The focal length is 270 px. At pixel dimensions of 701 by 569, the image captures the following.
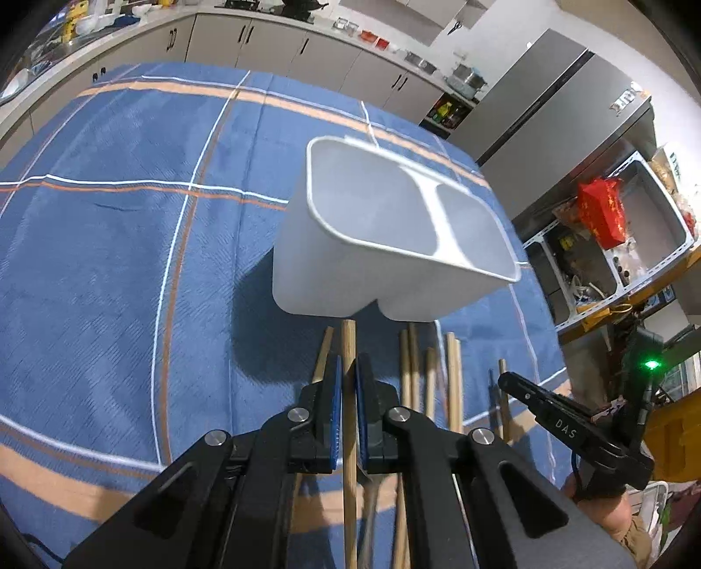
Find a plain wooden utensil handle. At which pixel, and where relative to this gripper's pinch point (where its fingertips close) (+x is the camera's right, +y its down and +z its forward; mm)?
[349,342], offset (0, -11, -5)

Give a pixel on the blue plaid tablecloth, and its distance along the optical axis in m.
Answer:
(131, 244), 0.137 m

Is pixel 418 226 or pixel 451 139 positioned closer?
pixel 418 226

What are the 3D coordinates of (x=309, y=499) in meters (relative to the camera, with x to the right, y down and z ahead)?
(-0.024, 0.123, 0.123)

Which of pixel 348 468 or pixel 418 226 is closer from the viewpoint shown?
pixel 348 468

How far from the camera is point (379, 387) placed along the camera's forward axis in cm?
9.6

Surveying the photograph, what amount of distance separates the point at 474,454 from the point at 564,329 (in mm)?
1700

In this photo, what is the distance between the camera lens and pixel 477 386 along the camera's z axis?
222 mm

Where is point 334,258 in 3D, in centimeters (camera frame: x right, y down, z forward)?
(-0.6, -1.4, 11.2)

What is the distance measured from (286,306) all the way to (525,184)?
1543mm

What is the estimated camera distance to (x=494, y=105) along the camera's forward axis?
1.269 meters

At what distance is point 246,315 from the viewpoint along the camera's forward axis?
6.30 inches

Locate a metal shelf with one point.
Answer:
(619, 284)

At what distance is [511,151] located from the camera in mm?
1219

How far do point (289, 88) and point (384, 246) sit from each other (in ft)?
1.317

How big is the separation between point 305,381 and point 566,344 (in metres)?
1.935

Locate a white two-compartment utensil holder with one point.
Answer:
[386,244]

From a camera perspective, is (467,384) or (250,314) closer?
(250,314)

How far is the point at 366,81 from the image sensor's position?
5.081 feet

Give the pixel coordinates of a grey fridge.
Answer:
(552, 101)

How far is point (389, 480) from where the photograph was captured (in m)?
0.149

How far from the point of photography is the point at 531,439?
0.225m
